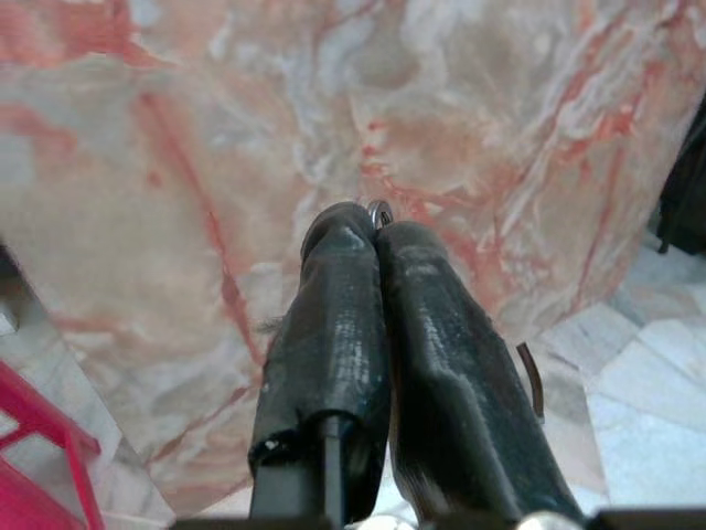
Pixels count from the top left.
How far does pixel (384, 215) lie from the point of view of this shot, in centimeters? 10.5
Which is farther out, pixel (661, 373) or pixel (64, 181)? pixel (661, 373)
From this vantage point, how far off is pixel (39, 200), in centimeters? 29.2
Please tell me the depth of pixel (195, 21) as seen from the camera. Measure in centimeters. 28.4
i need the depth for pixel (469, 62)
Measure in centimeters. 40.6
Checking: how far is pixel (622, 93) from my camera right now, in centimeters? 54.7
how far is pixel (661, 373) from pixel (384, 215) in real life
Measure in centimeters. 121.1
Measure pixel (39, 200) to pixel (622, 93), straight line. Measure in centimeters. 61.8
